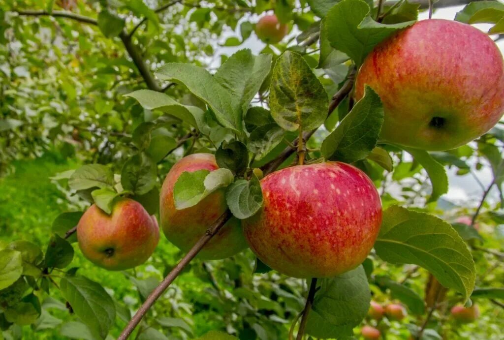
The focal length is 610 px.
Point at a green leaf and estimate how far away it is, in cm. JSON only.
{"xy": [426, 247], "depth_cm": 35.6}
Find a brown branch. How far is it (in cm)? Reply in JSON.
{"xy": [122, 36], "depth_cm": 70.1}
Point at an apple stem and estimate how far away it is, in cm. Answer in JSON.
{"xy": [300, 147], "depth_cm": 35.5}
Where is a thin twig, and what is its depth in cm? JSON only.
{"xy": [482, 203], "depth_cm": 62.2}
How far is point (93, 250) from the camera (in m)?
0.474
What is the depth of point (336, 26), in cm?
35.7
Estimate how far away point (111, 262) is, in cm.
48.3
